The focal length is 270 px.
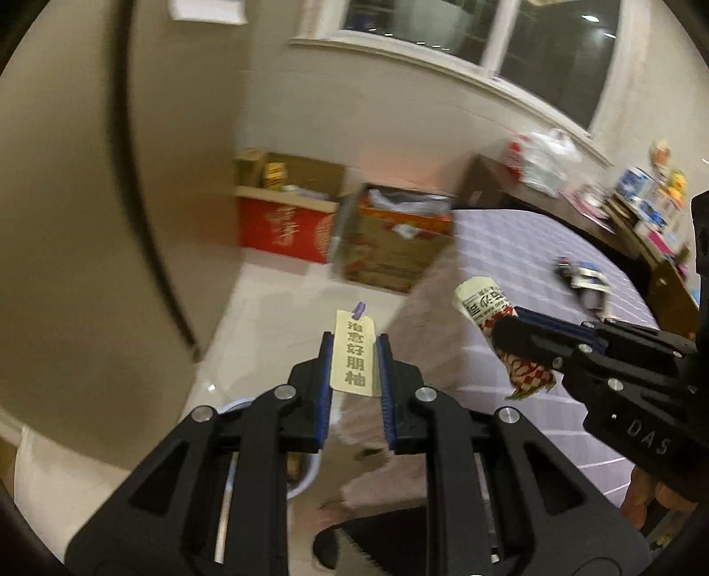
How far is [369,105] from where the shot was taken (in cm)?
93.1

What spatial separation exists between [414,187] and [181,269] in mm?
978

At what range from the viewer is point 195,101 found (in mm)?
425

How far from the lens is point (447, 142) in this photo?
3.268 ft

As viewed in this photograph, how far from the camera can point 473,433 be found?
6.4 centimetres

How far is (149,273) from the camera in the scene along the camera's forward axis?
0.472m

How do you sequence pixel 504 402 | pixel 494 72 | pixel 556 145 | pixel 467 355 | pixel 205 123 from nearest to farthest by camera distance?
pixel 504 402, pixel 467 355, pixel 205 123, pixel 556 145, pixel 494 72

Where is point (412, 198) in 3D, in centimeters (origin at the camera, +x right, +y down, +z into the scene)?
(21.3, -28.8, 100.5)

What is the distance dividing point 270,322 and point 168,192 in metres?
0.628

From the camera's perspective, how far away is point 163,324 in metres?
0.531

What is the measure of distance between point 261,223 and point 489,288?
107.7 cm

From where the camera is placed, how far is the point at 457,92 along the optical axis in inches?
33.17

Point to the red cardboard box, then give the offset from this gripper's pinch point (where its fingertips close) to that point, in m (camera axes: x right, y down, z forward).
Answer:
(284, 226), offset (-0.300, -0.231, 0.964)

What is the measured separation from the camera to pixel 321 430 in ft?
0.225

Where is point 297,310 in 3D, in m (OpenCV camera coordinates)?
(-0.229, 0.141, 1.038)

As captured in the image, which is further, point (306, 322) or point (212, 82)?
point (306, 322)

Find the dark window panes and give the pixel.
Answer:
[545,49]

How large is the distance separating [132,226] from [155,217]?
0.184 feet

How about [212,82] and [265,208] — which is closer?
[212,82]
